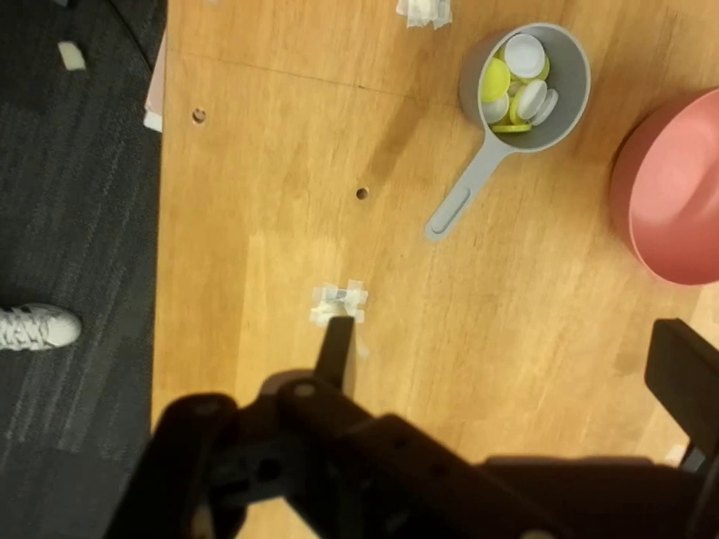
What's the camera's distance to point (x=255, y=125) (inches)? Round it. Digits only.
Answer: 16
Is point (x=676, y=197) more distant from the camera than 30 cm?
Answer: Yes
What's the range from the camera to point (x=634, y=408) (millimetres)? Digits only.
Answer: 594
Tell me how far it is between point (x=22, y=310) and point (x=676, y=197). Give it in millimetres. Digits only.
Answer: 1159
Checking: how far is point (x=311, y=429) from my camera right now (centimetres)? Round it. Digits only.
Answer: 10
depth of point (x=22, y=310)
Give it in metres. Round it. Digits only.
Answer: 1.13
